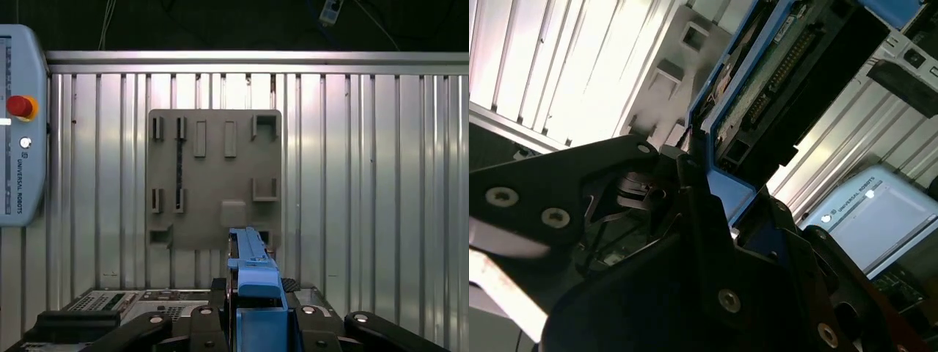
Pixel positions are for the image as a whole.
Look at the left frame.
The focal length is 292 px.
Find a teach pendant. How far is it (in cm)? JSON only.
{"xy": [18, 124], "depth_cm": 42.0}
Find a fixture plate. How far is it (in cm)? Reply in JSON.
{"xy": [214, 177], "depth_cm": 44.9}
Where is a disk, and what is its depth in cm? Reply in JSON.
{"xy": [249, 267], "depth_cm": 13.8}
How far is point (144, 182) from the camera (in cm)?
46.0
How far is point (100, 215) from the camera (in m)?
0.462
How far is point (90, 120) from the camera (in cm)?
46.2
